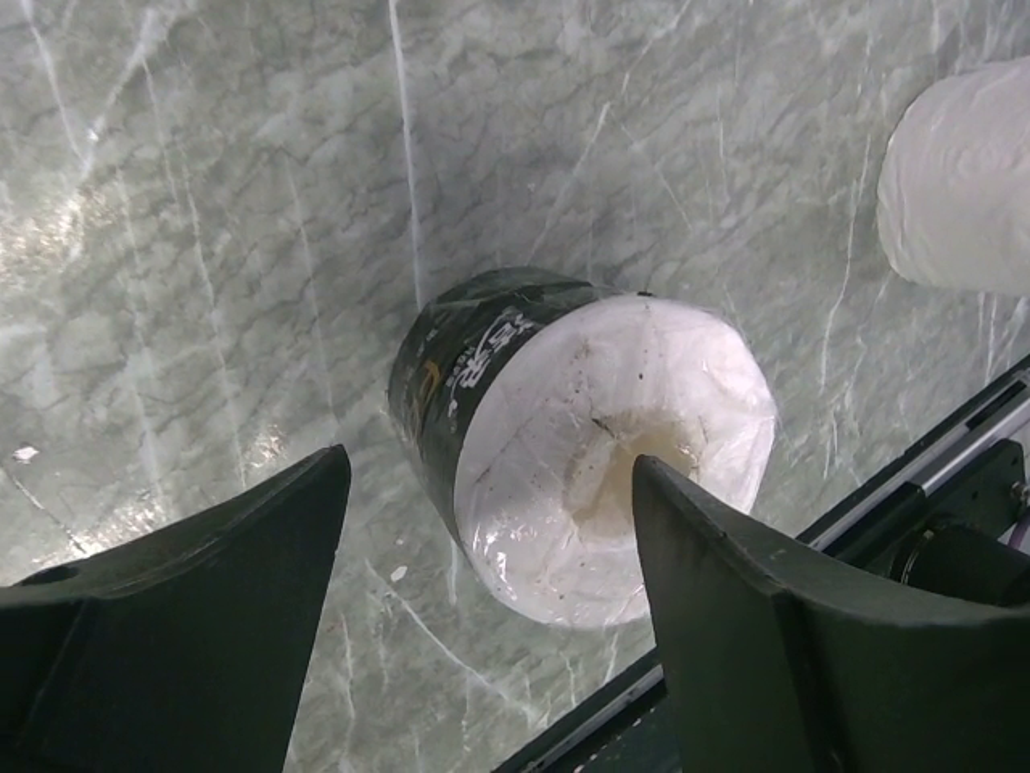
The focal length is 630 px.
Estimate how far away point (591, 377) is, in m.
0.161
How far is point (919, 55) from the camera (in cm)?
31.1
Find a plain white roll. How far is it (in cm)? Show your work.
Location: (953, 213)
Edges: (953, 78), (953, 287)
Span in pixels = 287 - 78 = 209 px
Real span ≈ 10.2 cm
Depth = focal length × real span / span in pixels = 630 × 10.2 / 209 = 30.7 cm
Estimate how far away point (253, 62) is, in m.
0.203
